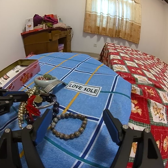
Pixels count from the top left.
[request] Looking at this photo, what's the depth of the tablecloth label at pixel (83, 88)?
[reply] 220 millimeters.
[request] How far from the camera would you say point (89, 64) is?
[reply] 336 millimeters.
[request] Which of these is closer to the viewer: point (104, 25) or point (21, 65)?
[reply] Point (21, 65).
[request] I need the actual distance from point (55, 145) to the tablecloth label at pixel (83, 88), not the on-screen one.
[reply] 154 millimeters.
